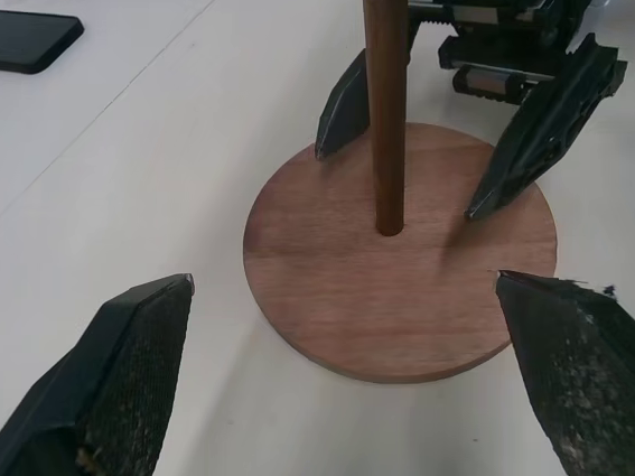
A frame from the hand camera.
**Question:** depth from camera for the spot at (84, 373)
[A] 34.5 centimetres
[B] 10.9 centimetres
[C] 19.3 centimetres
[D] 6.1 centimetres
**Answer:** [D] 6.1 centimetres

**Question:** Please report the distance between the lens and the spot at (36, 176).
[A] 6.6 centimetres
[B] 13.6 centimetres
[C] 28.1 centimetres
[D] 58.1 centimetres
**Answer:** [C] 28.1 centimetres

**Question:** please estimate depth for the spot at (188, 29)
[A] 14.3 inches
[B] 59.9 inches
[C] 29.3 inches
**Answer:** [A] 14.3 inches

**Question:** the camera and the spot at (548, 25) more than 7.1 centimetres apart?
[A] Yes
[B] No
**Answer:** [A] Yes

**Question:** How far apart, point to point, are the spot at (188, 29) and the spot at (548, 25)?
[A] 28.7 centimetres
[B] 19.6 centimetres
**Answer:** [A] 28.7 centimetres

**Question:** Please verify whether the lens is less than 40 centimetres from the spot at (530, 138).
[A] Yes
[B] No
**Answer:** [A] Yes

